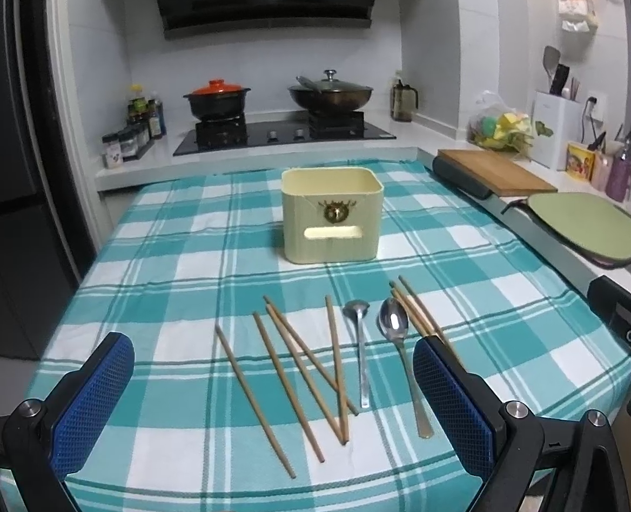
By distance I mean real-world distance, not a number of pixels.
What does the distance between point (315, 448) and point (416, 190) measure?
0.696m

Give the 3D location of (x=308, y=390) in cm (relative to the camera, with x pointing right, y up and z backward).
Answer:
(-0.5, -14.9, -34.9)

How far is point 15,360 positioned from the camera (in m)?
1.080

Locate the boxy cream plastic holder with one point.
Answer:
(331, 215)

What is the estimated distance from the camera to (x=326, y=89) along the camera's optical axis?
1.033 metres

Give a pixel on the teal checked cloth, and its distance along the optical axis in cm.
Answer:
[178, 274], 52.2 cm

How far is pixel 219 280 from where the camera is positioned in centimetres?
51.5

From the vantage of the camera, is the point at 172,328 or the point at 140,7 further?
the point at 140,7

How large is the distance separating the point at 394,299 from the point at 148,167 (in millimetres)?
798

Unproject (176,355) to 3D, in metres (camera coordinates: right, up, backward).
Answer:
(-0.170, -0.127, -0.379)

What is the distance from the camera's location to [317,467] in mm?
267

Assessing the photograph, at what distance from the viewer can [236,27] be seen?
115.5 centimetres

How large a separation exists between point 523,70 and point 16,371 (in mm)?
2463

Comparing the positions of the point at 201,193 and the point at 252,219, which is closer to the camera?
the point at 252,219

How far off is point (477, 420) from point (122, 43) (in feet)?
5.104

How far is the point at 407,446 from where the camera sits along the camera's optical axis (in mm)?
283

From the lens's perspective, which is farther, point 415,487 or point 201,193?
point 201,193

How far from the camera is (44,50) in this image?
53.7 centimetres

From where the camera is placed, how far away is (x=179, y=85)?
4.047 feet
